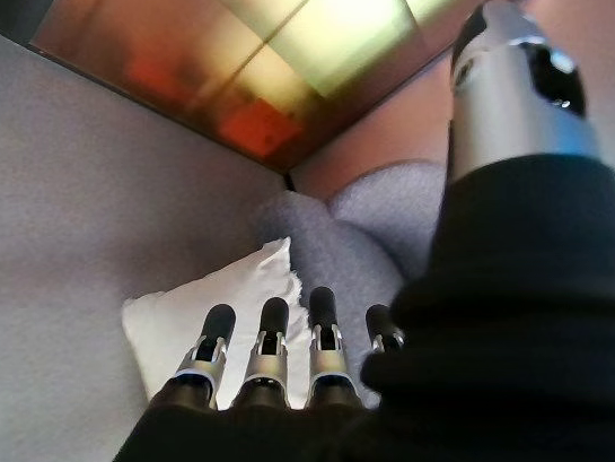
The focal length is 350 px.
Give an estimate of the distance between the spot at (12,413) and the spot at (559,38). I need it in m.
about 1.770 metres

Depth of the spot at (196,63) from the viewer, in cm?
about 112.5 centimetres

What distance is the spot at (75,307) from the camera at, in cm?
about 69.0 centimetres

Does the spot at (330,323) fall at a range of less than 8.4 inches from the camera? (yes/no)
yes

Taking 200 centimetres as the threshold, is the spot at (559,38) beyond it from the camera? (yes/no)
no

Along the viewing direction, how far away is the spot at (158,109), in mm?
about 1211 millimetres

